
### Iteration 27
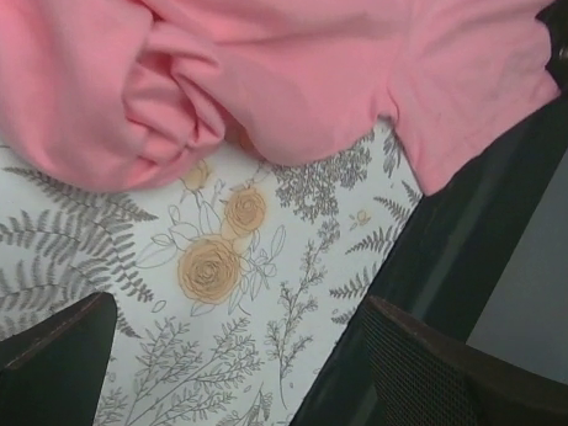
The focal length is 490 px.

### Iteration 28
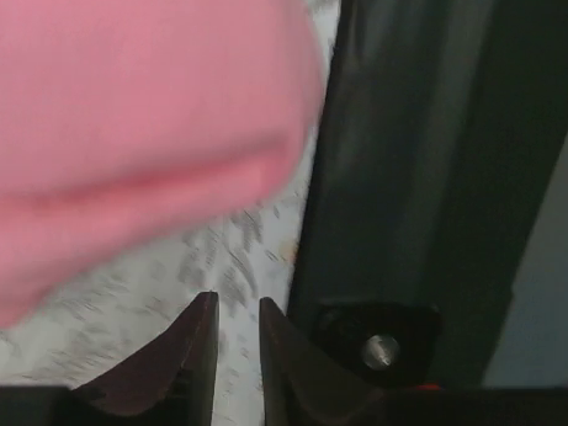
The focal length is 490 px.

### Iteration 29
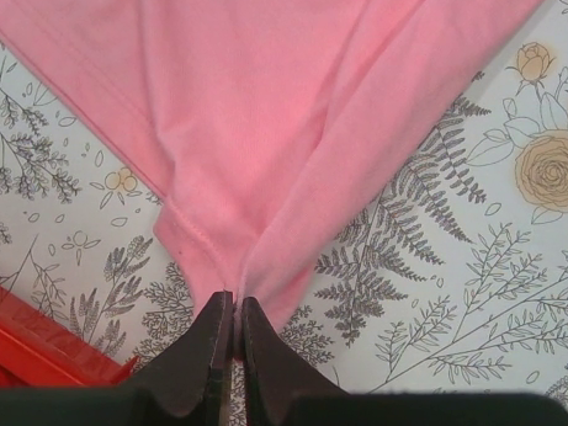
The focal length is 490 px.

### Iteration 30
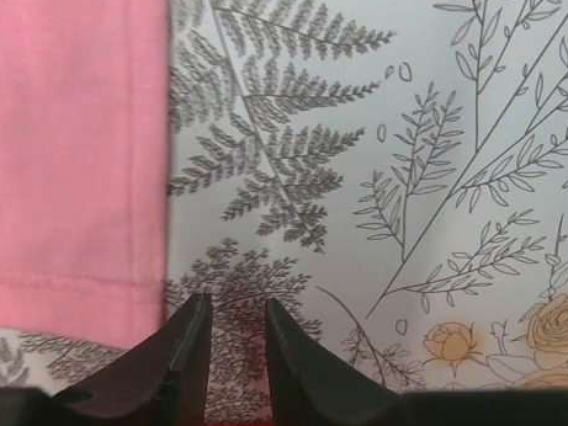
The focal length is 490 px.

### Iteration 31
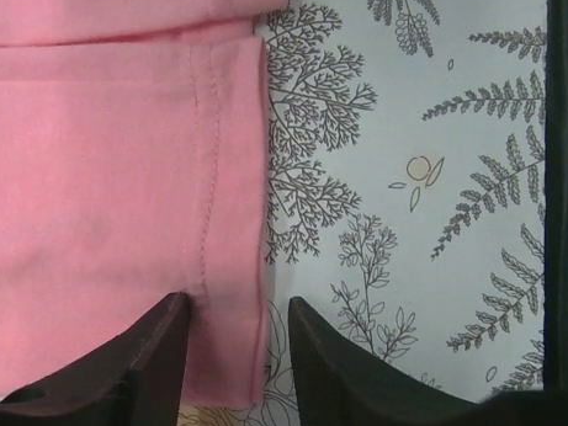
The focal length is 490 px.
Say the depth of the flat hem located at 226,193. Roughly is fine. 153mm
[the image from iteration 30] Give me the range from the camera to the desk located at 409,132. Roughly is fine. 140mm
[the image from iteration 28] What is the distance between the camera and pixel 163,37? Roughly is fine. 150mm
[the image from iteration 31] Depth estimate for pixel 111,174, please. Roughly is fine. 152mm
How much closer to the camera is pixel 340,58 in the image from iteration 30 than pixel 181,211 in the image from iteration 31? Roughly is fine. 22mm
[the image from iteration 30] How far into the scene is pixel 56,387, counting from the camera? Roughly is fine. 174mm
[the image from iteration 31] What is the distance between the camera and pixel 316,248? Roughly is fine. 154mm
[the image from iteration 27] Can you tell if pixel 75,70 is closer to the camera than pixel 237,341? Yes
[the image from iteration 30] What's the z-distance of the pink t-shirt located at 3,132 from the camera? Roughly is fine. 131mm
